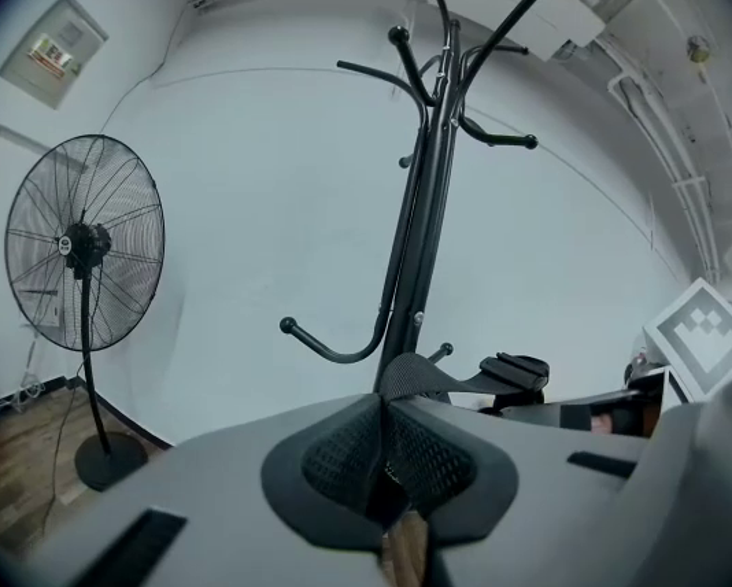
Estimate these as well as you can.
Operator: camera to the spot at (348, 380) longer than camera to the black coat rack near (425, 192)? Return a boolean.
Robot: true
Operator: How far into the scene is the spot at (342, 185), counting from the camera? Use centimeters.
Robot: Close to 79.5 centimeters.
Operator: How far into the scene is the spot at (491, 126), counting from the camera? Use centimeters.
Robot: Its depth is about 84.4 centimeters.
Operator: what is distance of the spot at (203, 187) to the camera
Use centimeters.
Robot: Around 75.6 centimeters.
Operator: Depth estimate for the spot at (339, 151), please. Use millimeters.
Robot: The spot at (339, 151) sits about 790 millimeters away.
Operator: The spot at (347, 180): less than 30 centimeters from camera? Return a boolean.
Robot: false
